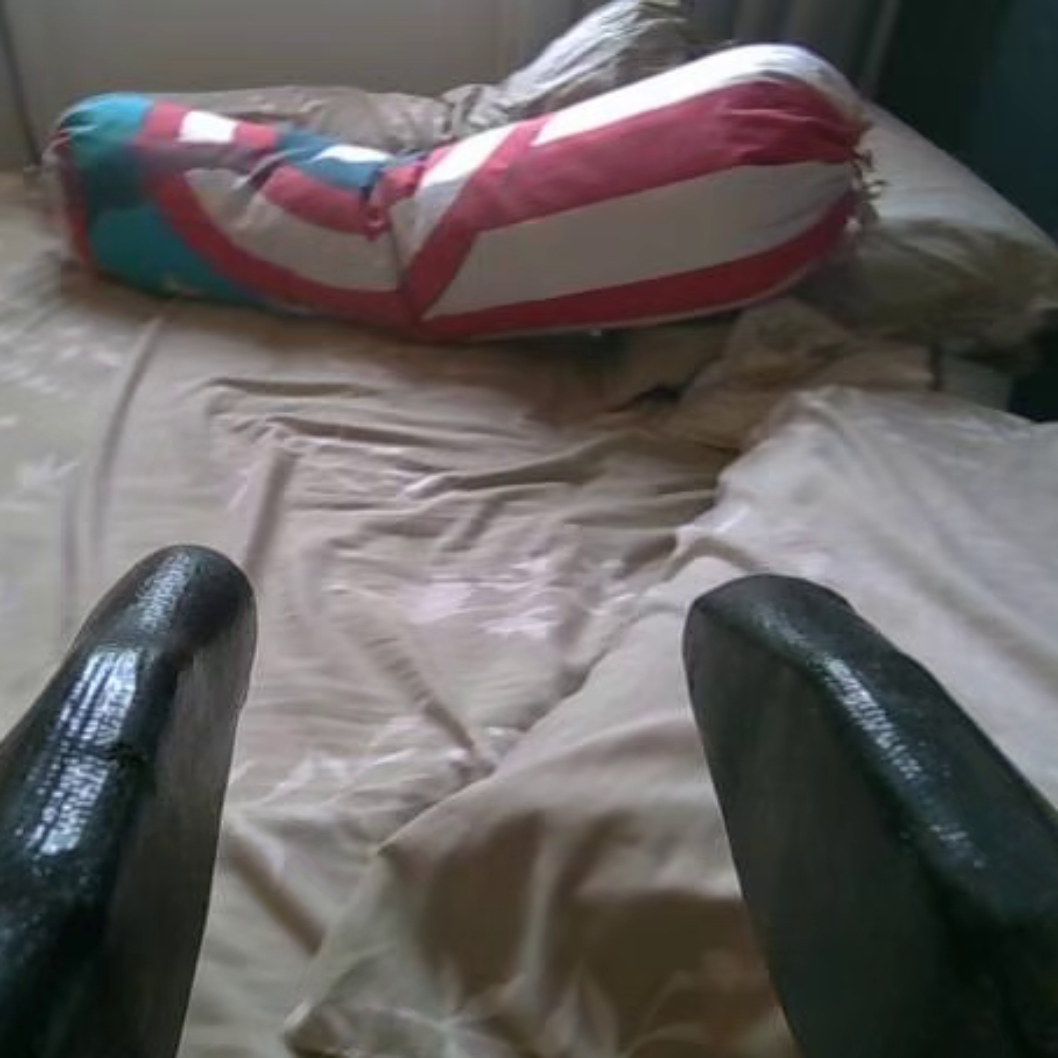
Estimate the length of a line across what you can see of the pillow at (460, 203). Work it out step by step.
Physical size ≈ 73.4 cm
Edges: (73, 232), (856, 174)
Apparent size = √((856 - 73)² + (232 - 174)²) = 785 px
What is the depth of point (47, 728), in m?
0.066
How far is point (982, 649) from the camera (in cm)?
43.4
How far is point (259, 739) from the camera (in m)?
0.501
